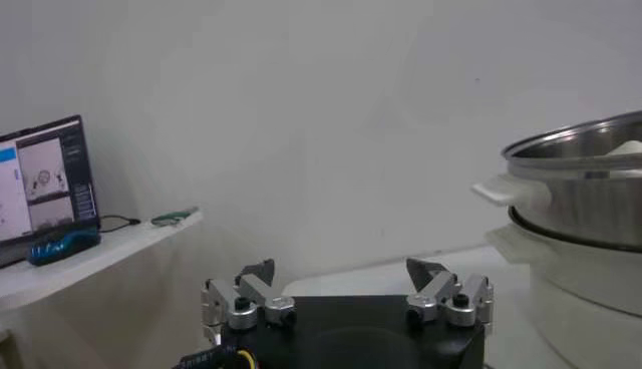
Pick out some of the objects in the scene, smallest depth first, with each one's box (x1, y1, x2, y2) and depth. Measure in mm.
blue computer mouse: [27, 229, 101, 266]; 442 mm
green tool: [150, 207, 199, 227]; 560 mm
laptop: [0, 115, 99, 266]; 708 mm

